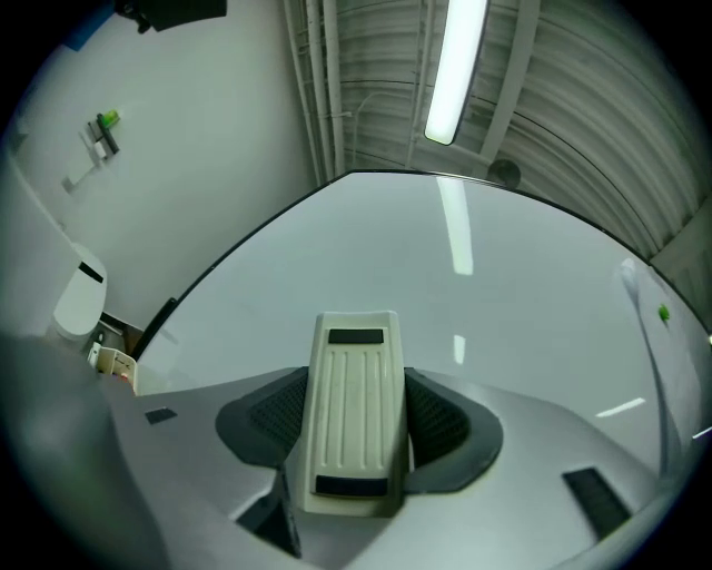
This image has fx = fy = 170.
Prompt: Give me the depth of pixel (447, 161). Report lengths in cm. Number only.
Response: 110.9

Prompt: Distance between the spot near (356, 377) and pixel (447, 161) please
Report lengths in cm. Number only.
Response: 165.8

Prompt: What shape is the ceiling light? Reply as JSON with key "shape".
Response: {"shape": "long rectangle"}

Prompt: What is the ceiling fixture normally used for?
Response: It is used to light up the room.

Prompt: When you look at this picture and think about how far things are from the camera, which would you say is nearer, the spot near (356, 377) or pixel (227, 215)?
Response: spot near (356, 377)

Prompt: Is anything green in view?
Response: Yes, small green items.

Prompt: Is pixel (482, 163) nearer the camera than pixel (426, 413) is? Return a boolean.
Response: False

